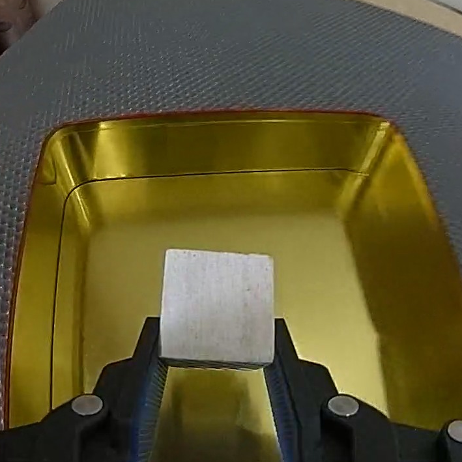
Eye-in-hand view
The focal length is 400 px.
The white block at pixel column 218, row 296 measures 2.9 cm across.
